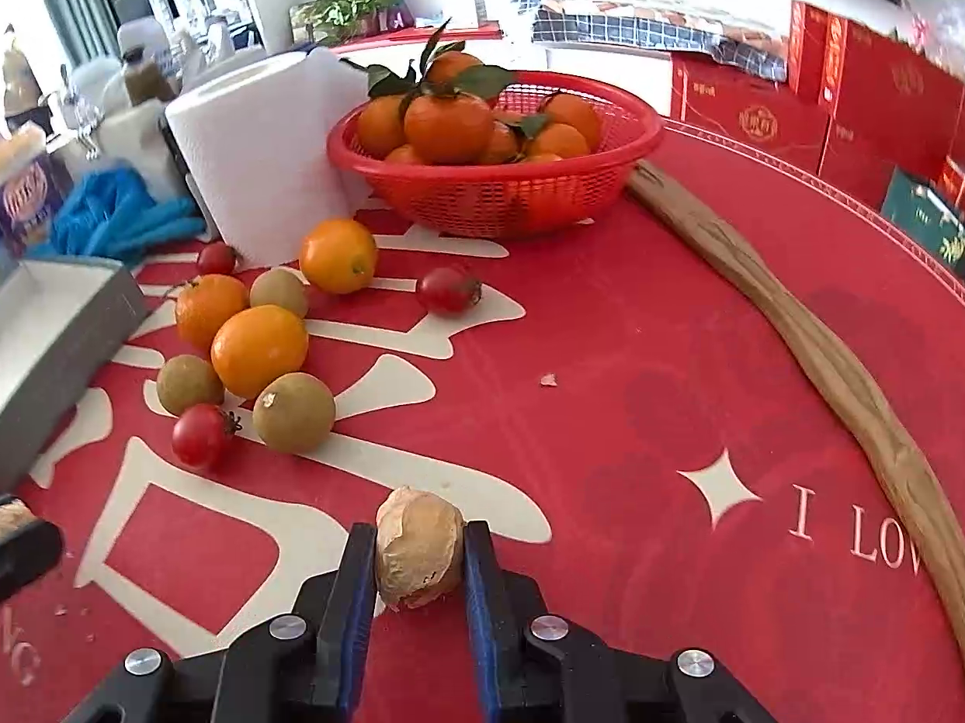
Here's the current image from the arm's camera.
1. If we cropped this photo down to only its right half, would the orange near <262, 343> still be in it?
a. no
b. yes
a.
2. If the two vertical halves of the frame changed places, would the orange near <262, 343> be found to the right of the centre line?
a. no
b. yes
b.
